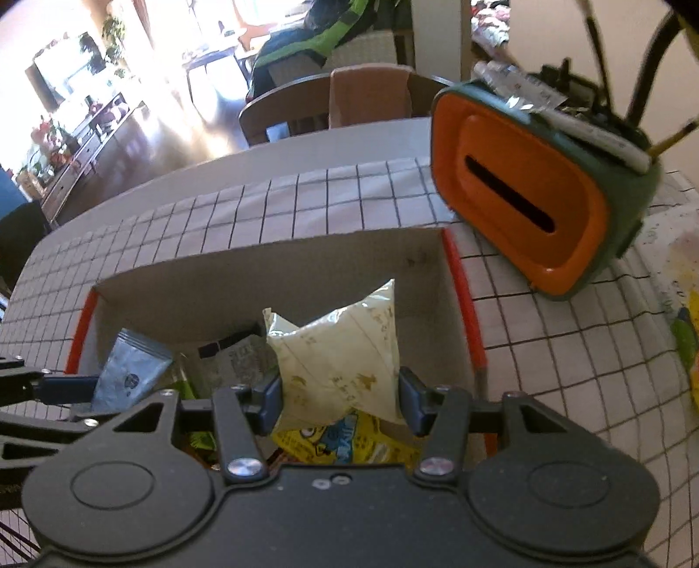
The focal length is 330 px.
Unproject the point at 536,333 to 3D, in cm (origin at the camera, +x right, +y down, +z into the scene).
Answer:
(16.8, 3.1, 24.7)

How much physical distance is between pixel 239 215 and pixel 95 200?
2.759 m

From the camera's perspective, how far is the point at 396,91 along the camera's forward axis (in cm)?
51.5

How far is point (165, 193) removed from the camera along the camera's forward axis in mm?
448

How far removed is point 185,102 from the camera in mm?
2810

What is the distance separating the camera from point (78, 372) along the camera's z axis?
17.9cm

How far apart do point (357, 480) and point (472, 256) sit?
28.3 cm

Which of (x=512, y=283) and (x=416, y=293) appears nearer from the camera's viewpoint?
(x=416, y=293)

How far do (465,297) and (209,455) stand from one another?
21.3 cm

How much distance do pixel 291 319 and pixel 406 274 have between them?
102mm

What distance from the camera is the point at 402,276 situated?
221 mm

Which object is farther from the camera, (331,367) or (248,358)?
(248,358)

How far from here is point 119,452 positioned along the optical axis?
5.1cm

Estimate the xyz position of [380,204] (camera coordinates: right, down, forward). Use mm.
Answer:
(41, -103, 351)

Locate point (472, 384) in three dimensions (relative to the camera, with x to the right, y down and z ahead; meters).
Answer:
(0.062, 0.042, 0.146)

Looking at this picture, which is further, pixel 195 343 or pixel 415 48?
pixel 415 48

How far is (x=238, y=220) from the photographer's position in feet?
1.234

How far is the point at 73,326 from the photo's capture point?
33.8 centimetres

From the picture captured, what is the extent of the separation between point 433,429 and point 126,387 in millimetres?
167

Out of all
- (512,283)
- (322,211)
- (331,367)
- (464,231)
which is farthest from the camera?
(322,211)

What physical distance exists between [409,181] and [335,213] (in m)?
0.098

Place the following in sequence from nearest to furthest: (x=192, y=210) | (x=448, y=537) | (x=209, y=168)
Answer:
(x=448, y=537), (x=192, y=210), (x=209, y=168)

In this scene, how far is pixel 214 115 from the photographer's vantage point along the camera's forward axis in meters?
2.449
